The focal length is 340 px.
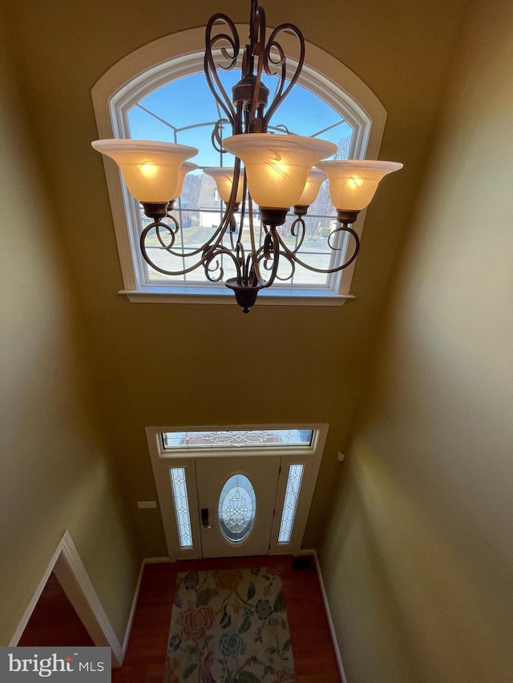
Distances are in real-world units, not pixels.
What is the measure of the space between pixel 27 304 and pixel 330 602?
339 cm

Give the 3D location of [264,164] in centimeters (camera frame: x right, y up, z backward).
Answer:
(2, 40, -77)

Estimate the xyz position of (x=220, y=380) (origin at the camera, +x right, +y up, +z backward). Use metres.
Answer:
(-0.26, -0.28, -2.47)

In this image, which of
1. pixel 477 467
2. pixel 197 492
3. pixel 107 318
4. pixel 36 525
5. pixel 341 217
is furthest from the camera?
pixel 197 492

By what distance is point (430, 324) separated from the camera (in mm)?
1769

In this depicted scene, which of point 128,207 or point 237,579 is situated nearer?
point 128,207

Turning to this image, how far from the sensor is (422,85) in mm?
1701

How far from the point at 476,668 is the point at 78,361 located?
238cm

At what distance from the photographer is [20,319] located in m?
1.52

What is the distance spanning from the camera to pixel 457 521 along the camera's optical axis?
1494 millimetres

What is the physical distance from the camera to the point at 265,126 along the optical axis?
912 millimetres

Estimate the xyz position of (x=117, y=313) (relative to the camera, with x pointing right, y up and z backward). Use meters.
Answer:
(-0.87, 0.17, -2.15)

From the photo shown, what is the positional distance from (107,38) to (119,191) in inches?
24.9

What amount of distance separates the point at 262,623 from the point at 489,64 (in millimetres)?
4105

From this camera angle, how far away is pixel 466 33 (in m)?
1.57

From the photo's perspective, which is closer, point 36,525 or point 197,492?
point 36,525

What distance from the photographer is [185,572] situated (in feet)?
11.2

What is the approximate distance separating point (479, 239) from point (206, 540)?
341 centimetres

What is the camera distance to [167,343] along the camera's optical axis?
228 cm

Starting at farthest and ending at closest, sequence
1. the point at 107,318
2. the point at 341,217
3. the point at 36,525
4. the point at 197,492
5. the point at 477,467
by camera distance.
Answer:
the point at 197,492 > the point at 107,318 > the point at 36,525 > the point at 477,467 > the point at 341,217

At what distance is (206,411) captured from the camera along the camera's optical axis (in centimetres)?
260

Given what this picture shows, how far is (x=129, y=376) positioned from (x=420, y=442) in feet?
6.11

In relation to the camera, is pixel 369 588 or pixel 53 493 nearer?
pixel 53 493
